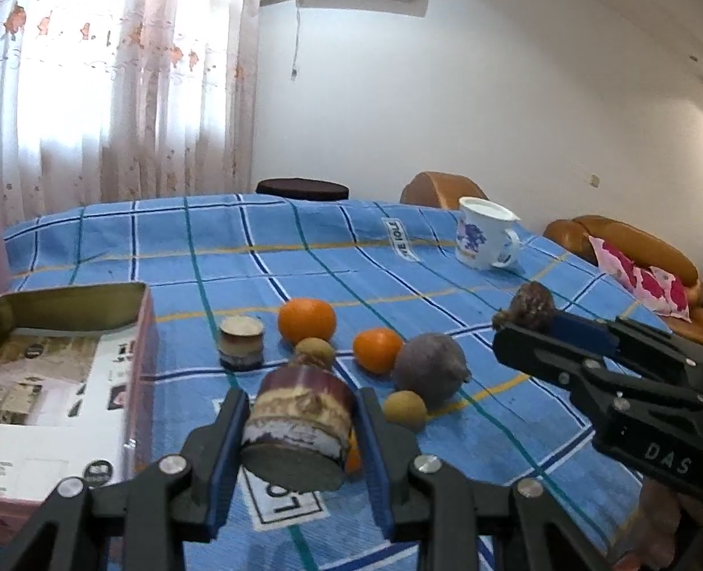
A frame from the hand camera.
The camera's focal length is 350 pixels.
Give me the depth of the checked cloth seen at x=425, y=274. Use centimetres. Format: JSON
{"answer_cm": 46.9}
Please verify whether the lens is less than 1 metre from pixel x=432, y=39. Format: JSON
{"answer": false}
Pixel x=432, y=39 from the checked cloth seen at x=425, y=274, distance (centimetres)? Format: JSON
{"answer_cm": 251.8}
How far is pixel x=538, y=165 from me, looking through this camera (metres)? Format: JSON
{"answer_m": 2.437}
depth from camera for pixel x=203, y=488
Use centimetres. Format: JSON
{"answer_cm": 6.4}
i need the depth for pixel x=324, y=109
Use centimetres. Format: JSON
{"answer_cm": 237.1}
